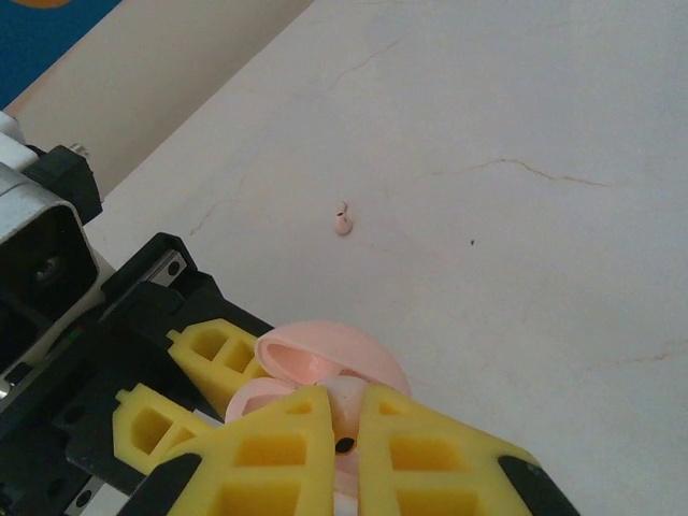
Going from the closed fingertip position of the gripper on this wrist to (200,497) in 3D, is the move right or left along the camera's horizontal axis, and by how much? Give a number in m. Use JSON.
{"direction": "left", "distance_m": 0.020}

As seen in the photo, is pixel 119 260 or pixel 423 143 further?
pixel 119 260

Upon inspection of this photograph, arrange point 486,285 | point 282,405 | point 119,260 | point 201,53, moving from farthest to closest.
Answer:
point 201,53, point 119,260, point 486,285, point 282,405

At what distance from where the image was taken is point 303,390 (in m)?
0.087

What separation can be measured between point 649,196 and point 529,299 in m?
0.092

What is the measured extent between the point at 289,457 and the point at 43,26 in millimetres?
603

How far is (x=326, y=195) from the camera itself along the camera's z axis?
363 millimetres

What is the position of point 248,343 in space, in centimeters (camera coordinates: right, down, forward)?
(-3.1, 2.9, 14.1)

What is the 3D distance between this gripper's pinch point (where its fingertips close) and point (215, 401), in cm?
6.8

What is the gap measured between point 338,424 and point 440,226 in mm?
228

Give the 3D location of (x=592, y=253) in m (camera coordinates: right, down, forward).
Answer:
(0.144, -0.003, 0.240)

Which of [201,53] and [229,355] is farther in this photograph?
[201,53]

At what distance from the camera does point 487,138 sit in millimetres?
316

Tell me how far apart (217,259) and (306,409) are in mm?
321

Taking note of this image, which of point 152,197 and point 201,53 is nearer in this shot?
point 152,197

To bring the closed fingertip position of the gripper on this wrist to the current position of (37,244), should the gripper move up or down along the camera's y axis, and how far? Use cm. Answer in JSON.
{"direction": "up", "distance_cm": 3.7}

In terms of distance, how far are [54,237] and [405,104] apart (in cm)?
33.0

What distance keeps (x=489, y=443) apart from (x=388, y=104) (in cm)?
36.3

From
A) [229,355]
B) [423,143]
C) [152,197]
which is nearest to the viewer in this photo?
[229,355]

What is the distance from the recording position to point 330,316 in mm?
298

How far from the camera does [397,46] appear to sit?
1.403 ft

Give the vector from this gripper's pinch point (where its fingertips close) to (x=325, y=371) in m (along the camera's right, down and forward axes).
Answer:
(-0.006, -0.003, 0.021)

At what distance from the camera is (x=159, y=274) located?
165 millimetres

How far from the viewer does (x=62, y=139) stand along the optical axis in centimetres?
54.5

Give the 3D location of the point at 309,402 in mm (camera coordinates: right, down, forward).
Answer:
(-6, 28, 82)

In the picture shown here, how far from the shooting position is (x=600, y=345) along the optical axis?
21.5cm

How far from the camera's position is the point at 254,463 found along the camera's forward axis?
0.072 meters
